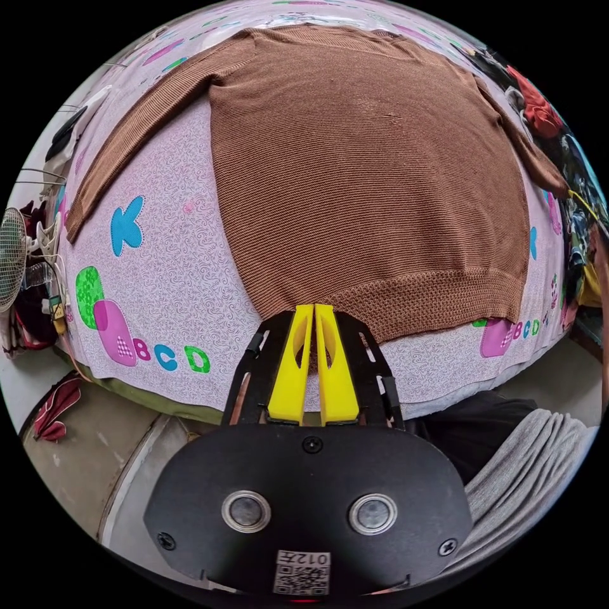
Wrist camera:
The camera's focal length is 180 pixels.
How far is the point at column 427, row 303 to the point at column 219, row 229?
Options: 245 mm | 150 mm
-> 245 mm
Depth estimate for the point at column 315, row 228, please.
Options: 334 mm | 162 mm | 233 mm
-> 162 mm
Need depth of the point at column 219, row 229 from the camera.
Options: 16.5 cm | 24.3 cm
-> 16.5 cm
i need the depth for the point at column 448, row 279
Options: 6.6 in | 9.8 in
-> 6.6 in
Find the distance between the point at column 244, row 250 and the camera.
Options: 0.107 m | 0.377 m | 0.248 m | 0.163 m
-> 0.163 m
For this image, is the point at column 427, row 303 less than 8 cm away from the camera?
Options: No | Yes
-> No
